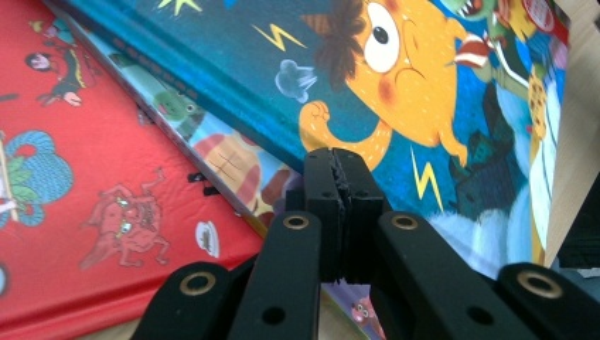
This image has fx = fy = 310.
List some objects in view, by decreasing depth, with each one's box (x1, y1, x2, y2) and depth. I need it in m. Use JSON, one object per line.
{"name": "colorful illustrated book", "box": [51, 7, 378, 339], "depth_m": 0.105}
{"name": "colorful illustrated book", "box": [0, 1, 262, 339], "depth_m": 0.094}

